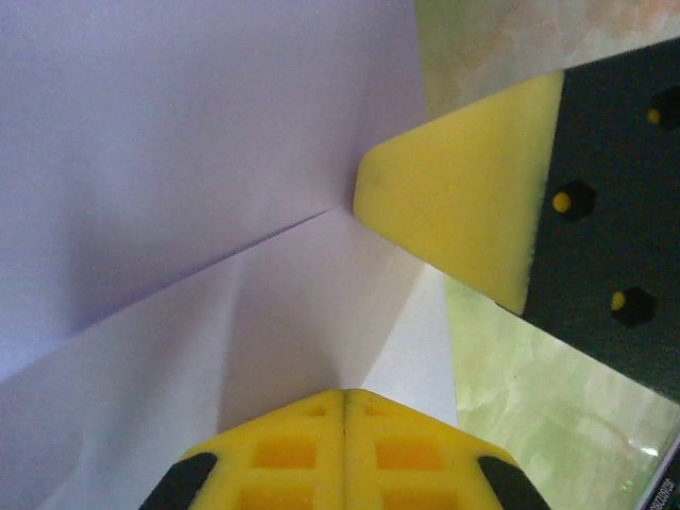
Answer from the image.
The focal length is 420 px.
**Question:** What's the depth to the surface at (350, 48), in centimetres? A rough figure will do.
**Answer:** Roughly 8 centimetres

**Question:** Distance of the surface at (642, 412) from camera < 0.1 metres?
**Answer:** No

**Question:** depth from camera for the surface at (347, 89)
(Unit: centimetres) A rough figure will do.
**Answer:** Roughly 8 centimetres

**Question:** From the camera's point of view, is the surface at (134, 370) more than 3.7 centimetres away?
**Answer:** Yes

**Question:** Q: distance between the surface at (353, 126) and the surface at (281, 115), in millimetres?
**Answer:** Roughly 17 millimetres

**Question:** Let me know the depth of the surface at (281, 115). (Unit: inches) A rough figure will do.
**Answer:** Roughly 3 inches

